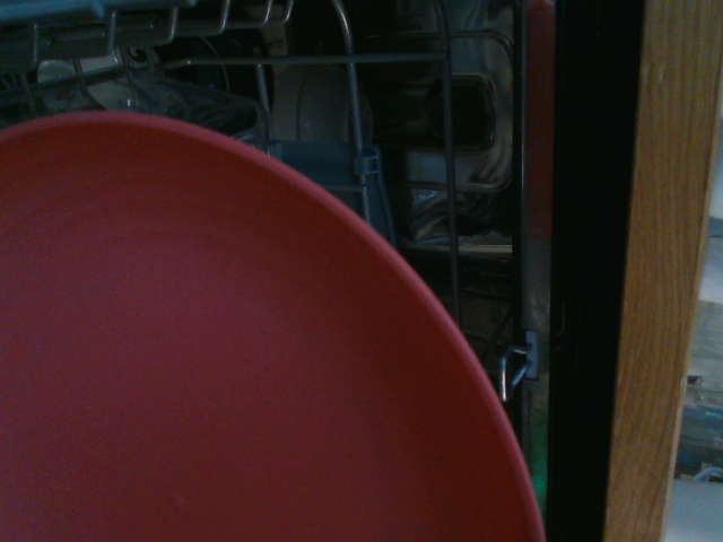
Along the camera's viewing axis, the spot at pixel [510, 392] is 33 centimeters out.
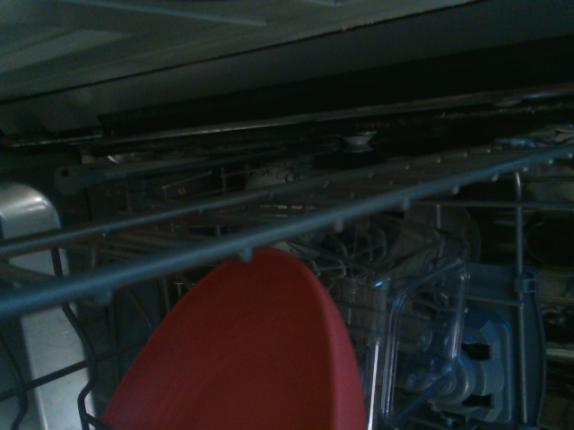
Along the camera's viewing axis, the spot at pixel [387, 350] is 29 centimeters out.
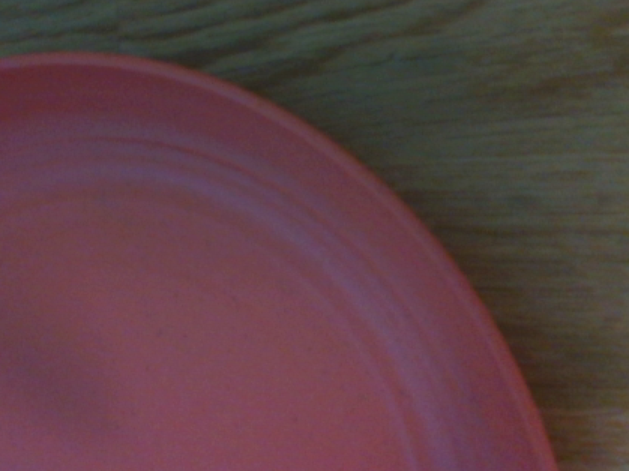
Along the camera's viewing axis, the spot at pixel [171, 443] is 19 centimeters out.
